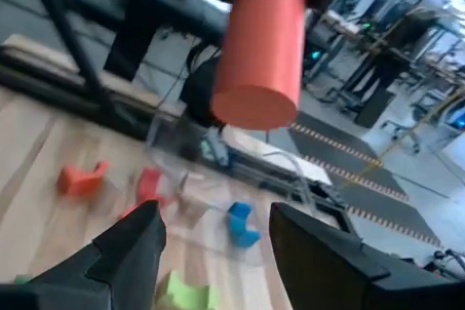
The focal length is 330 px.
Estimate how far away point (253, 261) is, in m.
0.49
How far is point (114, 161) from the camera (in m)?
0.51
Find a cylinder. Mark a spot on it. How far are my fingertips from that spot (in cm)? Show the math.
Where the fingertips would meet: pixel (218, 215), depth ~ 10.9 cm
Cylinder: pixel (263, 43), depth ~ 10.6 cm
Forward = object depth - fingertip depth = 10.6 - 10.9 = -0.3 cm
Right of the fingertips ~ 1.4 cm
Down from the fingertips ~ -5.5 cm
Total distance = sqrt(forward**2 + right**2 + down**2) = sqrt((-0.3)**2 + 1.4**2 + (-5.5)**2) = 5.7 cm
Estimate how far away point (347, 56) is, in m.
4.55
